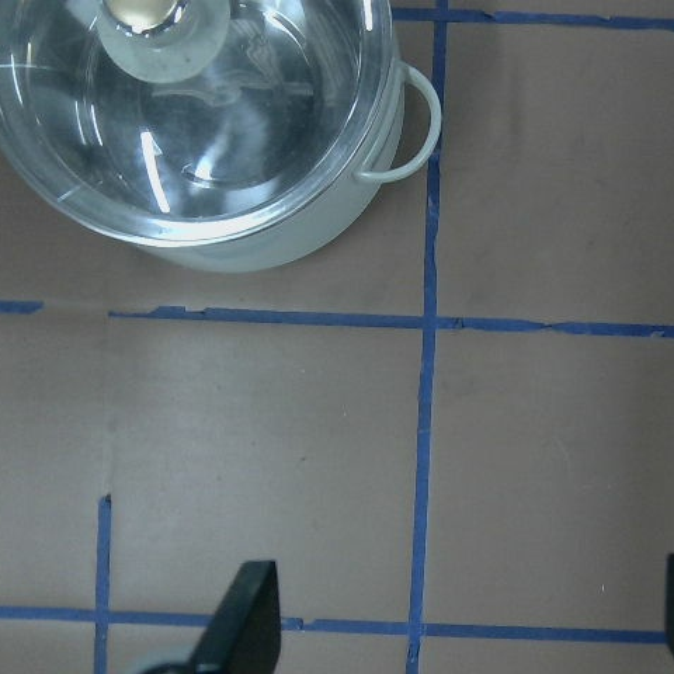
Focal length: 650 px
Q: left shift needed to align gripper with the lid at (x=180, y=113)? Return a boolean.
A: true
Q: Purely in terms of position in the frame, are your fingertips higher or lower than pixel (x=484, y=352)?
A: In the frame, the fingertips appear lower than pixel (x=484, y=352).
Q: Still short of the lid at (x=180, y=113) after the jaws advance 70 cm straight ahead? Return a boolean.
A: false
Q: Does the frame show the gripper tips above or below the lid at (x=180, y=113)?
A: The gripper tips appear below the lid at (x=180, y=113) in the frame.
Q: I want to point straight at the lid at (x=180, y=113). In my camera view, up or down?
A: Camera frame says up.
